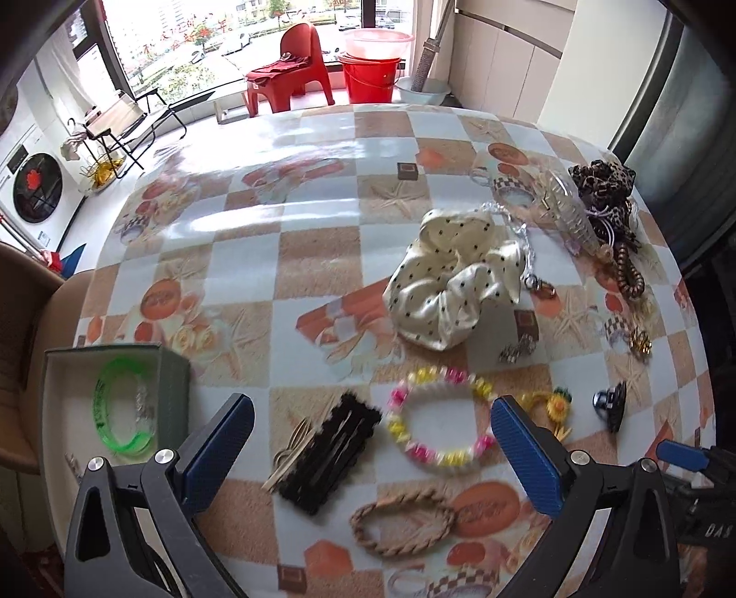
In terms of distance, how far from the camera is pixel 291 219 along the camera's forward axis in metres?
0.227

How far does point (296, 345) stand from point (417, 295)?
0.086 metres

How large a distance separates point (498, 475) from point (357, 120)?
0.372m

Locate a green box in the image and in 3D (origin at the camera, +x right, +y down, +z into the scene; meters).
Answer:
(175, 391), at (-0.132, 0.052, 0.153)

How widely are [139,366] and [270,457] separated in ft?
0.409

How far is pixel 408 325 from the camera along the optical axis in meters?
0.178

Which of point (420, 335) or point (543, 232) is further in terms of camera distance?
point (543, 232)

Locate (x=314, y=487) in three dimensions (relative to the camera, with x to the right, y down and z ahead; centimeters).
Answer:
(-3.4, 10.2, 14.3)

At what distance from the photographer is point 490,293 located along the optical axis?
0.157 meters

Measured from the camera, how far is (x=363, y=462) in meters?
0.155

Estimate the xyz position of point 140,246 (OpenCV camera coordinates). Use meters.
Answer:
(-0.248, -0.073, 0.223)

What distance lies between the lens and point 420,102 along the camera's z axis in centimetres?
124.9

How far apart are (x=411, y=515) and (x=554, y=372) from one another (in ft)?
0.460

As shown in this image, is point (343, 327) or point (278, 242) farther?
point (278, 242)

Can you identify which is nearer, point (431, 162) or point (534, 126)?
point (431, 162)

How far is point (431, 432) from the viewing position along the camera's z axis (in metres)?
0.162

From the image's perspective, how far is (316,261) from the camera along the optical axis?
21.1cm

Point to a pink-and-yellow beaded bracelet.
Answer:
(439, 416)

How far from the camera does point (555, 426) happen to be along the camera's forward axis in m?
0.157
